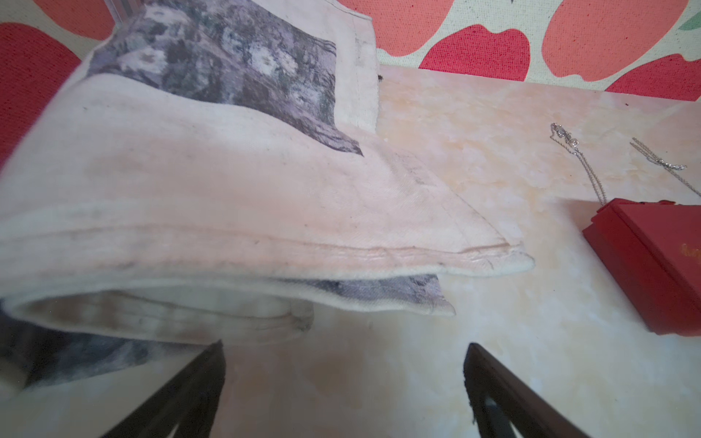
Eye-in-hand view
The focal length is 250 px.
What is the two-direction offset between the gripper axis and the folded cloth @ <227, 197>, in inches? Answer: 1.7 in to the left and 2.1 in up
How far forward along the tool axis does the folded cloth @ <227, 197> sit relative to the gripper's fingertips, in inches? Answer: 0.7 in
